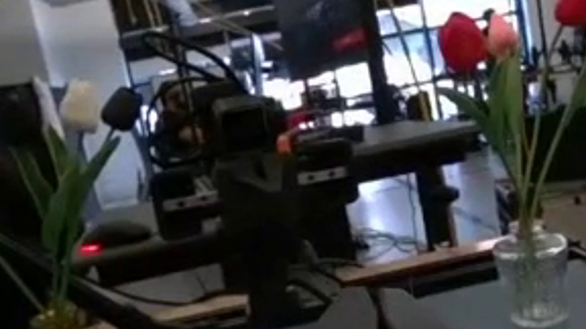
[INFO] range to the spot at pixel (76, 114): 55.8 cm
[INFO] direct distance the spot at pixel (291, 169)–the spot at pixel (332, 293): 21.9 cm
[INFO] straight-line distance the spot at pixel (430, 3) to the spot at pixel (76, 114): 489.6 cm
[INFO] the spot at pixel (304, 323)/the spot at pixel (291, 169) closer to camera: The spot at pixel (291, 169)
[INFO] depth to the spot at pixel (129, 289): 109.5 cm
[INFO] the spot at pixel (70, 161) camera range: 57.8 cm
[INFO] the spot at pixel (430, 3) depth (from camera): 513.9 cm
